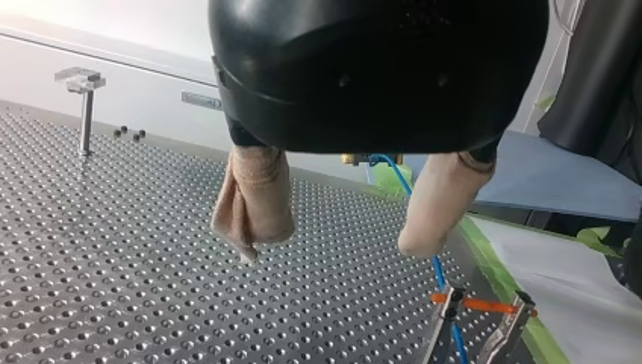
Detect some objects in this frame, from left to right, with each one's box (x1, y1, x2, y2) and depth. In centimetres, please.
- metal clamp: [55, 67, 106, 156], 55.7 cm
- metal post: [79, 91, 94, 156], 59.2 cm
- metal clamp: [421, 284, 465, 364], 17.2 cm
- metal clamp: [477, 291, 534, 364], 17.6 cm

